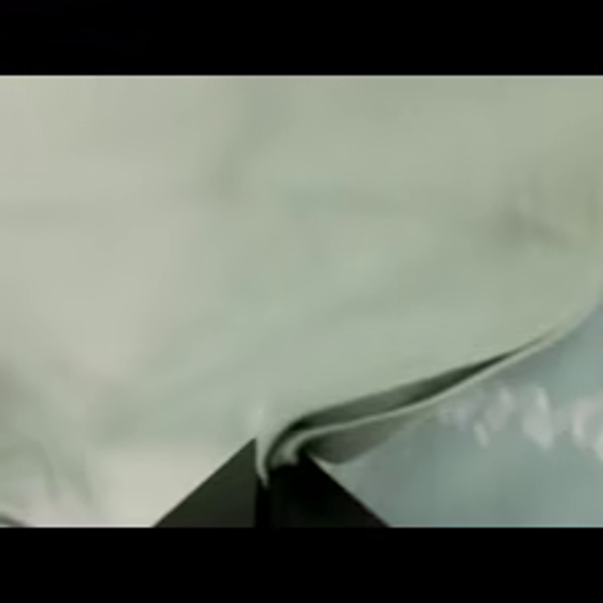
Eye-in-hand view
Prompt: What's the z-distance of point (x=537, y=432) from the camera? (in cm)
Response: 21.3cm

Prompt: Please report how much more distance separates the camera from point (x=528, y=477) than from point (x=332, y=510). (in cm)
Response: 8.3cm

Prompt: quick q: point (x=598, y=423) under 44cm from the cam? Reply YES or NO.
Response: YES

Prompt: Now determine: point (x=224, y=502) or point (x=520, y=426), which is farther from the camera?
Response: point (x=520, y=426)

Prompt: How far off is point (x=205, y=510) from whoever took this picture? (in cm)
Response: 13.8cm

